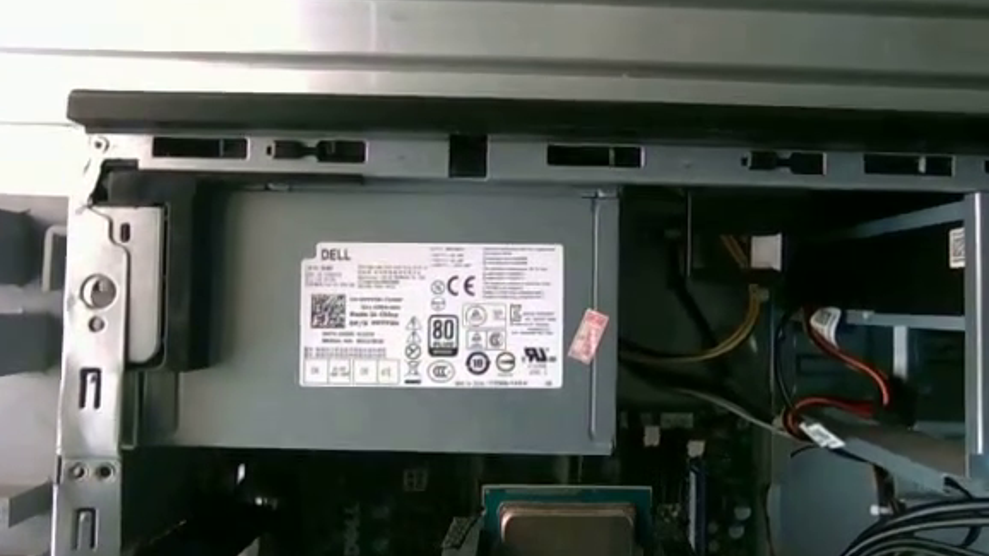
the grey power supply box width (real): 0.078 meters
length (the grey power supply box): 0.118 meters
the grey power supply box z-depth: 0.200 meters
